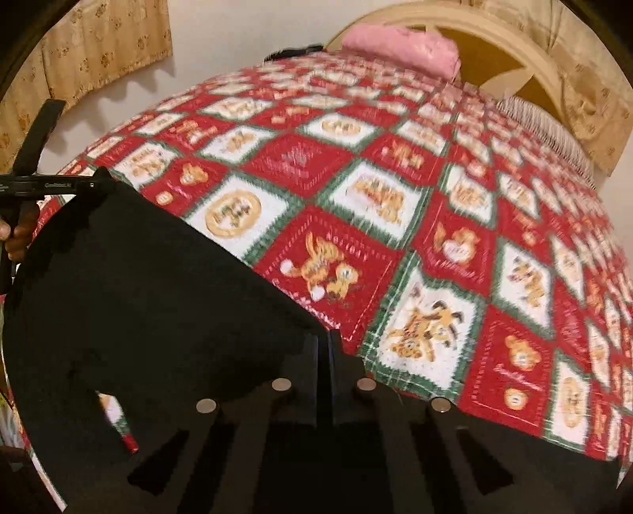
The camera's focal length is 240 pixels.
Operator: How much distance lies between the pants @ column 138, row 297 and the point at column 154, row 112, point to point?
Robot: 50.8 cm
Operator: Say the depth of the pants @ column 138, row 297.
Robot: 14.0 cm
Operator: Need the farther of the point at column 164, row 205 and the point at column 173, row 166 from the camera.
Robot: The point at column 173, row 166
